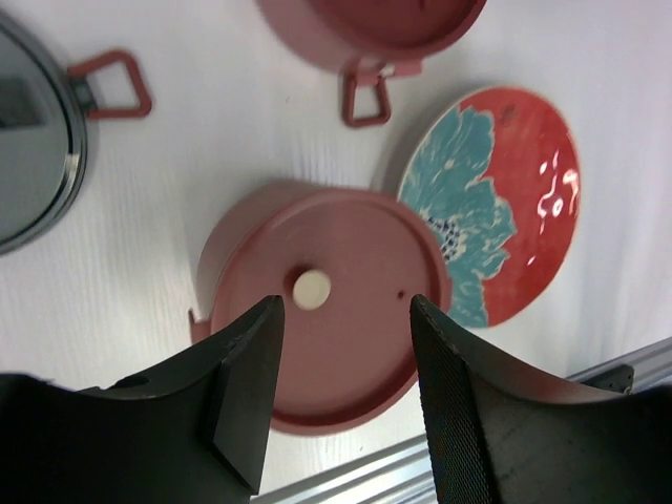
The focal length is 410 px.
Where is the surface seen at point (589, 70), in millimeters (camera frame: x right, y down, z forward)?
(246, -180, 403)

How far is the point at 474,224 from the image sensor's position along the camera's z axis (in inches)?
14.59

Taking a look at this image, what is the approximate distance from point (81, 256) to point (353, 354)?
0.179 meters

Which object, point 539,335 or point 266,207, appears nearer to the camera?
point 266,207

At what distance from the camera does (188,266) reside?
28.2 cm

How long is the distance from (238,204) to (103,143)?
3.46 inches

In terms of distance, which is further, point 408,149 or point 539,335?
point 539,335

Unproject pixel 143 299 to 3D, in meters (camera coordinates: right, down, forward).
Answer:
(-0.133, 0.032, 0.275)

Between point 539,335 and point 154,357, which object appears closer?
point 154,357

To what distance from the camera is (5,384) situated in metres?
0.035

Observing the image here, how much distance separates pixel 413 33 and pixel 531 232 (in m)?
0.237

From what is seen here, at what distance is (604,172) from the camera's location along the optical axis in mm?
447

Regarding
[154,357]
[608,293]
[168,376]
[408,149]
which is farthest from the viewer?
[608,293]

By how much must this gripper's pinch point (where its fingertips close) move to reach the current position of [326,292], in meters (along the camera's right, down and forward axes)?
(-0.009, 0.002, 0.072)

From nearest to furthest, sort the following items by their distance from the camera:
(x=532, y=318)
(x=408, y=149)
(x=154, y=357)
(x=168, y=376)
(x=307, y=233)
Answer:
(x=168, y=376) → (x=307, y=233) → (x=154, y=357) → (x=408, y=149) → (x=532, y=318)

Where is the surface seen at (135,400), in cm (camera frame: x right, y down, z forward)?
(-2.5, 1.8, 4.9)

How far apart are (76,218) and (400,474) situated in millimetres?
372

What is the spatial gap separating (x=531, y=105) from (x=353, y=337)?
26.0 cm

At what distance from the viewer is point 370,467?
1.300 ft

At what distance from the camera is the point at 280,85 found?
0.924ft

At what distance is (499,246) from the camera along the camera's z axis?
39.0 centimetres

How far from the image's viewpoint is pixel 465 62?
1.116 feet

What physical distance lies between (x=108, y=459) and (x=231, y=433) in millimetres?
40

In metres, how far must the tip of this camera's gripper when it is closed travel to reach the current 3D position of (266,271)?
0.075

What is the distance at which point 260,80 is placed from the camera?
0.276 metres

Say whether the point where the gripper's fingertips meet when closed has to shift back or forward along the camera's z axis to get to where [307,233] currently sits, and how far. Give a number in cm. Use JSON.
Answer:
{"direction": "forward", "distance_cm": 6.7}

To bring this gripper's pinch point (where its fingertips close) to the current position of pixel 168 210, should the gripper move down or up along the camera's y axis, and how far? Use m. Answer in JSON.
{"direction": "up", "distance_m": 0.047}
